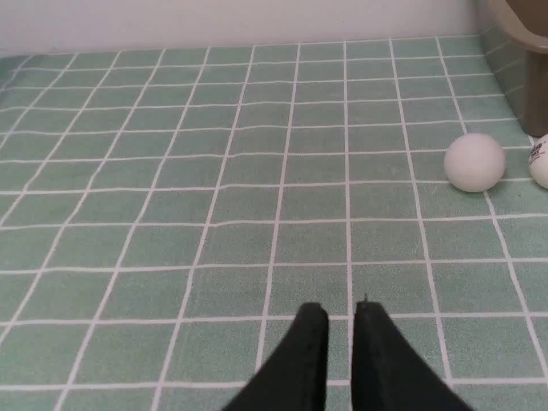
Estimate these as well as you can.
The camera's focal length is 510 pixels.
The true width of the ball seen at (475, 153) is 3.9 cm.
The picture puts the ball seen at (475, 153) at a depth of 34.0 cm.
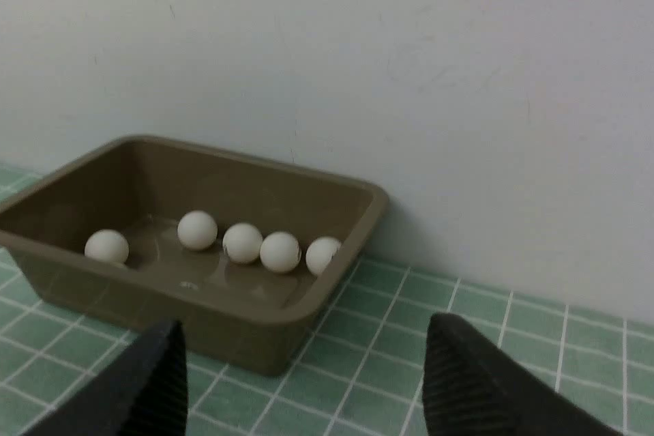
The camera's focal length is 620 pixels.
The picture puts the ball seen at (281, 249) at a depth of 45.3 cm.
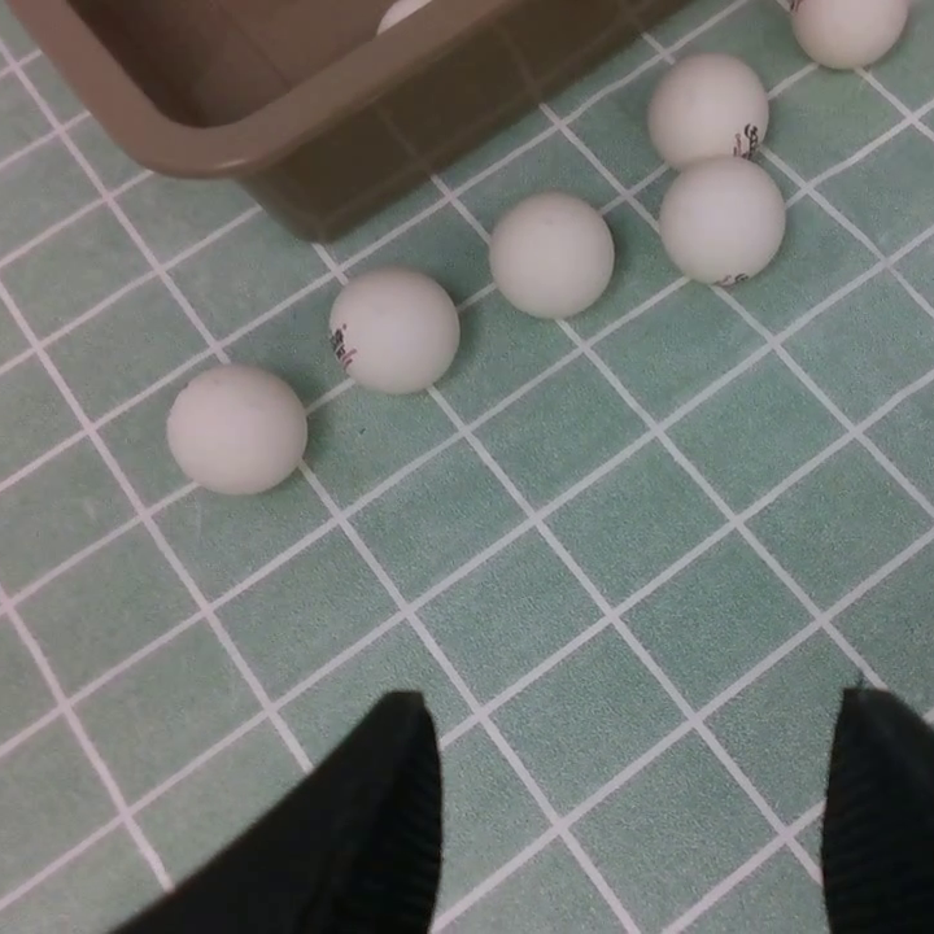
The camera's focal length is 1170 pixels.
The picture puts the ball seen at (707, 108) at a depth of 37.7 cm.
